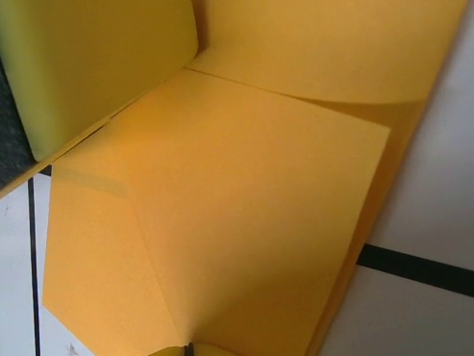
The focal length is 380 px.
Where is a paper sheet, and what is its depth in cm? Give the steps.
Pixel: (351, 47)
Edges: (204, 47), (447, 47)
Span in the image = 447 − 204 = 243 px
True span ≈ 4.2 cm
Distance from the camera = focal length × true span ÷ span in the image = 380 × 4.2 ÷ 243 = 6.6 cm
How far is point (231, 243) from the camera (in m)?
0.082
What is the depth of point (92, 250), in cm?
11.7
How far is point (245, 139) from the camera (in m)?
0.075
